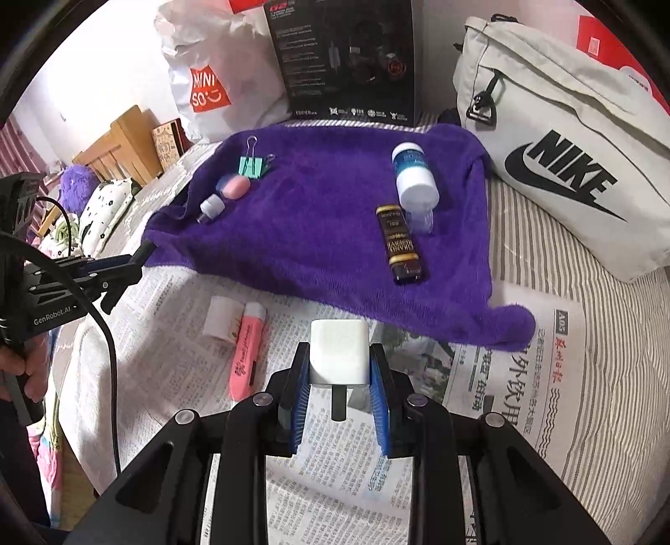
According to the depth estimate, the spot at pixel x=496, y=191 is 23.8 cm from the camera.
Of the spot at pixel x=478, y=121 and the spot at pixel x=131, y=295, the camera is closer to the spot at pixel x=478, y=121.
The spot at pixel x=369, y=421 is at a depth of 14.9 cm.
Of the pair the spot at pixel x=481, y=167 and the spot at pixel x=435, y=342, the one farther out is the spot at pixel x=481, y=167.
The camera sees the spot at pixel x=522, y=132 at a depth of 17.4 cm.
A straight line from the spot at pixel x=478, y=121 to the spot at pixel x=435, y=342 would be 23.1 cm long.
